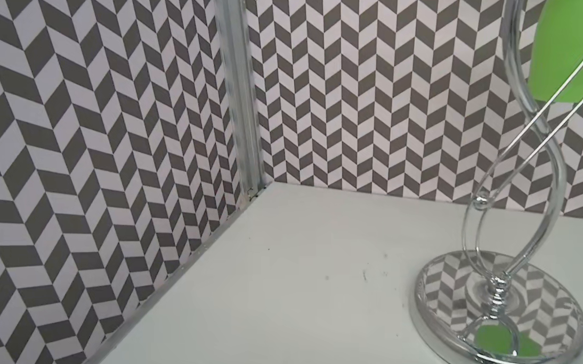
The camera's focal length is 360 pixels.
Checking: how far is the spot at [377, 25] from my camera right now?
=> 466 mm
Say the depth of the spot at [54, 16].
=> 319 mm
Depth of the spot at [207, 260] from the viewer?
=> 438 mm
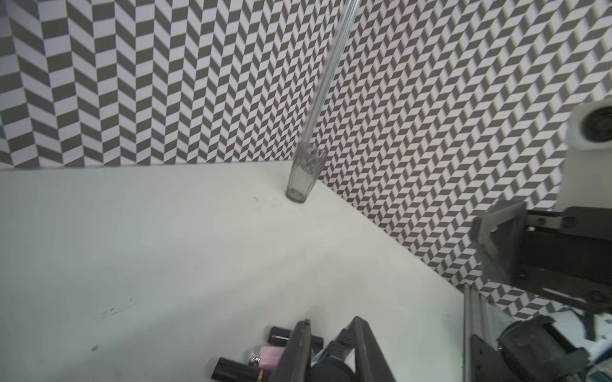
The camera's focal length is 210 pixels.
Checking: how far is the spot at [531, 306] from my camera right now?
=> 562 mm
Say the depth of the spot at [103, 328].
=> 229 mm
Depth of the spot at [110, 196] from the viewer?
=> 363 mm
